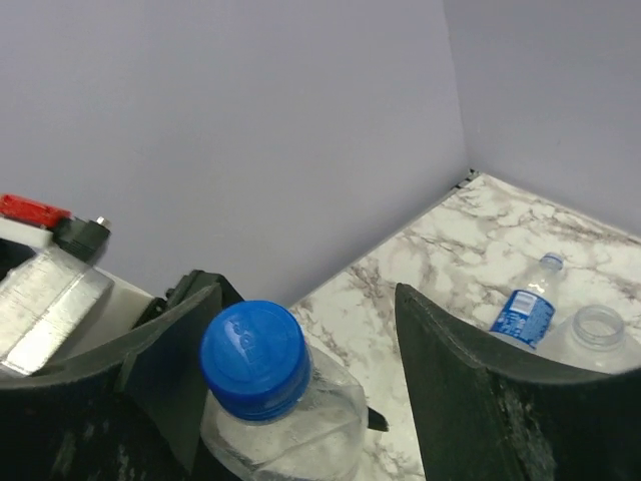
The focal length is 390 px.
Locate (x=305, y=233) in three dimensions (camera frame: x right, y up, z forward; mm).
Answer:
(-34, 18, 757)

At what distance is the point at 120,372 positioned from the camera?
7.5 cm

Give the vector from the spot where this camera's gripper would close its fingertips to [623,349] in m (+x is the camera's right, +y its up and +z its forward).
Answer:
(0.265, -0.072, 0.185)

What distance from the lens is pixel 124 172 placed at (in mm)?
549

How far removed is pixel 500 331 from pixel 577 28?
42.2 centimetres

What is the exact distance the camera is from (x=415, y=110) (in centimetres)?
74.7

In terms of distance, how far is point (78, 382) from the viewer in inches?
2.53

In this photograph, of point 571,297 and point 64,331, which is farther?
point 571,297

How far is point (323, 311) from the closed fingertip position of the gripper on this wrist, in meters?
0.608

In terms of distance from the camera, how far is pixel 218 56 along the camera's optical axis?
1.768ft

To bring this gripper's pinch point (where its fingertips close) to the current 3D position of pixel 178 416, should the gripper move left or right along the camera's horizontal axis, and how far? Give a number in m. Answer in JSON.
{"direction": "left", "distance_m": 0.032}

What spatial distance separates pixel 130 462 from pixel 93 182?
1.806 feet

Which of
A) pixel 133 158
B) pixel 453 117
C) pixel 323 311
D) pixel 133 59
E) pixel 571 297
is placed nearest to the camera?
pixel 133 59

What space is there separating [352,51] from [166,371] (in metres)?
0.640

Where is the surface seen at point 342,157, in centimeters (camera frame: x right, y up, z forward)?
(3.4, 15.6, 71.6)

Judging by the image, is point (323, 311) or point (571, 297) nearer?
point (571, 297)

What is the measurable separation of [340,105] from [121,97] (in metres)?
0.335

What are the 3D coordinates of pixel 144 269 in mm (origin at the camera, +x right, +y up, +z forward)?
(-289, -41, 631)

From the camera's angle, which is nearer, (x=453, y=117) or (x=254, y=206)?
(x=254, y=206)

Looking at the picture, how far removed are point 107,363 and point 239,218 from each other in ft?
1.986

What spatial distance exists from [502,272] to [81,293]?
2.171 feet

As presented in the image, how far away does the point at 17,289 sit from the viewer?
11.9cm

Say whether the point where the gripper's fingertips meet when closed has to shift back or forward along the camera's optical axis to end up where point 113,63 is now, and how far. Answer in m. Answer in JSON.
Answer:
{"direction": "forward", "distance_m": 0.336}

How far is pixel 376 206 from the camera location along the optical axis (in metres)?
0.810

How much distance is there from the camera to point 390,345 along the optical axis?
0.647m

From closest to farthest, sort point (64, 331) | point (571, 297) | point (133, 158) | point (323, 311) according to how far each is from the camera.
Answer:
1. point (64, 331)
2. point (133, 158)
3. point (571, 297)
4. point (323, 311)

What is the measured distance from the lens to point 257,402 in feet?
0.338
